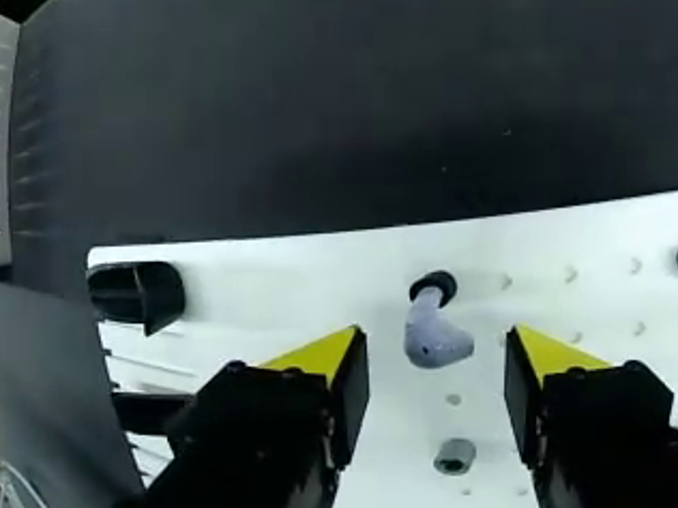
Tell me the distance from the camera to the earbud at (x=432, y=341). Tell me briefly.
Approximately 0.109 m.

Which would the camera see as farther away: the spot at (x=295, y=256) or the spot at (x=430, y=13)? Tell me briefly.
Looks like the spot at (x=295, y=256).

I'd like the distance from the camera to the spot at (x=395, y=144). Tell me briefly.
Maybe 0.148 m.

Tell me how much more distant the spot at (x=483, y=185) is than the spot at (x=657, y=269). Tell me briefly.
Roughly 0.028 m.

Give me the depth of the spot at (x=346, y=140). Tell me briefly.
It's 0.156 m away.

